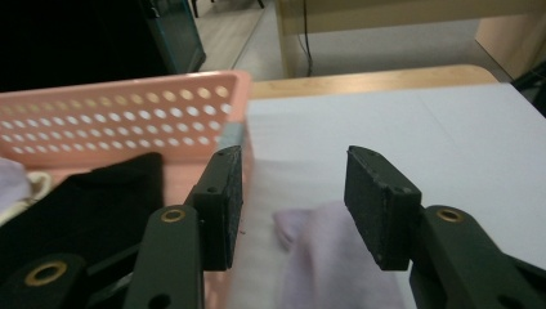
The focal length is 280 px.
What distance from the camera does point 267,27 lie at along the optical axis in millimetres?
2432

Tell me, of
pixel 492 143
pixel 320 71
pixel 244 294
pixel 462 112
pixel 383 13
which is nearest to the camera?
pixel 244 294

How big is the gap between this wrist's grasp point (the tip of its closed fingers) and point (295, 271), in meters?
0.091

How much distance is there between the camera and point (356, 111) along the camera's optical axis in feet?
0.939

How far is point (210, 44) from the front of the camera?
237.8 centimetres

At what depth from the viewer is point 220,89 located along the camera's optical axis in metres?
0.218

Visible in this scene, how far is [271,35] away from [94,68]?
142.7 cm

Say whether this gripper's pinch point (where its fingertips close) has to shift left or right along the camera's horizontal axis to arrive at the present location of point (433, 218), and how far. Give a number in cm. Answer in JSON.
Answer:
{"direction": "right", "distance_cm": 3.0}

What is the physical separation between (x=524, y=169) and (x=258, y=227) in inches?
7.85

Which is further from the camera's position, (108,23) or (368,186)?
(108,23)

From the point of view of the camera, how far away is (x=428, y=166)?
220mm

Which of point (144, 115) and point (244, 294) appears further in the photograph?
point (144, 115)

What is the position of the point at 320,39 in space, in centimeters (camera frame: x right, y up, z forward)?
(36.7, 88.7, 215.6)

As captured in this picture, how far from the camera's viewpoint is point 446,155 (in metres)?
0.224

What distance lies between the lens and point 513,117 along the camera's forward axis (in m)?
0.243

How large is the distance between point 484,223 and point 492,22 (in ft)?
6.263

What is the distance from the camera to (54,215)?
0.200m

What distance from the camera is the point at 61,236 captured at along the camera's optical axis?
0.192 meters

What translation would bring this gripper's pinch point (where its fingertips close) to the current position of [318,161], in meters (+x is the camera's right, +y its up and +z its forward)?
(0.031, 0.000, 0.131)

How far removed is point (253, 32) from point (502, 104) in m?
2.397

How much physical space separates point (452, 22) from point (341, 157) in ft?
7.509

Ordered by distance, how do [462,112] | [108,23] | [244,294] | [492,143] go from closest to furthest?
[244,294], [492,143], [462,112], [108,23]

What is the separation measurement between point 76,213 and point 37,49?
137.3 centimetres

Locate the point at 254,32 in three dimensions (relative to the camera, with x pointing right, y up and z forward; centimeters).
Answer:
(-15.6, 104.2, 239.8)

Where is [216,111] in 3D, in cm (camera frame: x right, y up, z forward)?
(-4.6, 3.5, 23.1)

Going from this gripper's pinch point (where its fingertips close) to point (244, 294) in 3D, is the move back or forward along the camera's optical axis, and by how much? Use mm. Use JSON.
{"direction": "forward", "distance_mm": 59}

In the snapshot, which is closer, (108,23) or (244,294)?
(244,294)
